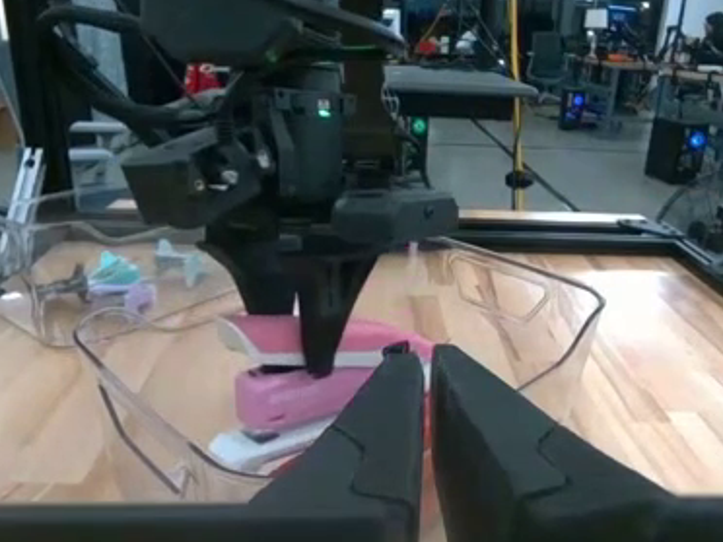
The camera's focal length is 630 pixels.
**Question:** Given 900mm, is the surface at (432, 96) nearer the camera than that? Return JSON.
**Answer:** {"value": false}

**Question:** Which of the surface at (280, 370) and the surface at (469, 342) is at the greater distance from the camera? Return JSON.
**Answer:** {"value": "surface at (469, 342)"}

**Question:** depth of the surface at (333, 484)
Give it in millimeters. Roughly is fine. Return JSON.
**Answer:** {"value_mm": 61}

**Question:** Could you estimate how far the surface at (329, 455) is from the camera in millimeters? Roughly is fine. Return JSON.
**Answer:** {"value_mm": 67}

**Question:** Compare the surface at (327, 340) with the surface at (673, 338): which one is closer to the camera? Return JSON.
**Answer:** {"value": "surface at (327, 340)"}

